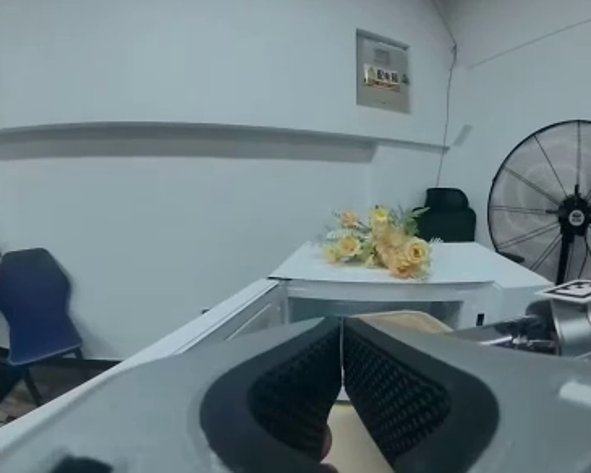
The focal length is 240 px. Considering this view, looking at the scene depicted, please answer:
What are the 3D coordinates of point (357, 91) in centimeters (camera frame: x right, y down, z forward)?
(37.0, -92.1, 134.6)

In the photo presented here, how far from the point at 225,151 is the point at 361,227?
116.9 centimetres

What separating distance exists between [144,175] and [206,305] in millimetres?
827

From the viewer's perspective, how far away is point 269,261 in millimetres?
1535

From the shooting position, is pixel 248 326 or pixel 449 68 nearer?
pixel 248 326

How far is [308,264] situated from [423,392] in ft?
1.257

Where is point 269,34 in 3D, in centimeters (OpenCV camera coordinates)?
(-19.6, -114.7, 114.3)

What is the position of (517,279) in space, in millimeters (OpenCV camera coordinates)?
(332, 79, 283)

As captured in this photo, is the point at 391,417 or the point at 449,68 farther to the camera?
the point at 449,68

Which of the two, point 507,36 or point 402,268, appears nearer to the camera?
point 402,268

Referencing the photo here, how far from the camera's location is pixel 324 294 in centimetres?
37.5

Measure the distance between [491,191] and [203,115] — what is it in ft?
4.836

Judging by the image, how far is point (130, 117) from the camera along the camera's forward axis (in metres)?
1.082

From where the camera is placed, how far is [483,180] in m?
1.430

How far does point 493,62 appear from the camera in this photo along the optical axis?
1129 millimetres

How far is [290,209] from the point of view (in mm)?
1508

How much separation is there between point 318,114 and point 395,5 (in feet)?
3.928

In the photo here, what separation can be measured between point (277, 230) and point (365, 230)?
1126 millimetres

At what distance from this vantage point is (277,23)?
113.5 cm

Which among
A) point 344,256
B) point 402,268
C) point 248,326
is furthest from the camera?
point 344,256

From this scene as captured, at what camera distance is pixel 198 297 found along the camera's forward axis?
1.476 m

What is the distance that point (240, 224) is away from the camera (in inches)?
57.17

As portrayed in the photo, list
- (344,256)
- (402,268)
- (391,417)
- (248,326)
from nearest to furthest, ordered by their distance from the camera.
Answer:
(391,417), (248,326), (402,268), (344,256)
